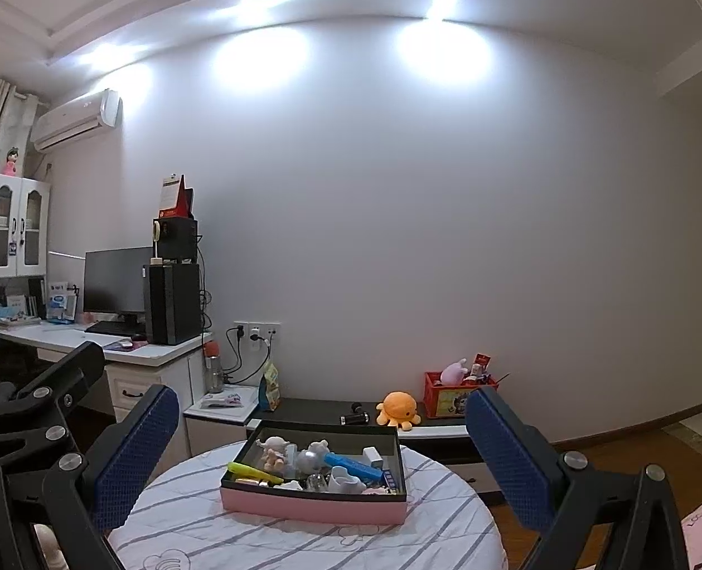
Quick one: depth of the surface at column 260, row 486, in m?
0.425 metres.

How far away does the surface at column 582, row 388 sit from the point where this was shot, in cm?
163.7 centimetres.

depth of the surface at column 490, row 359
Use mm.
It's about 1653 millimetres away.

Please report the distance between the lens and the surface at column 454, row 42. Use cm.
About 158.3 centimetres from the camera.

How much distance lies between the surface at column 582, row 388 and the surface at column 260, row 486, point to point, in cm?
Straight line: 196.4 centimetres.

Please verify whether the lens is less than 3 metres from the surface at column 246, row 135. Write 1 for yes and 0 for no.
1

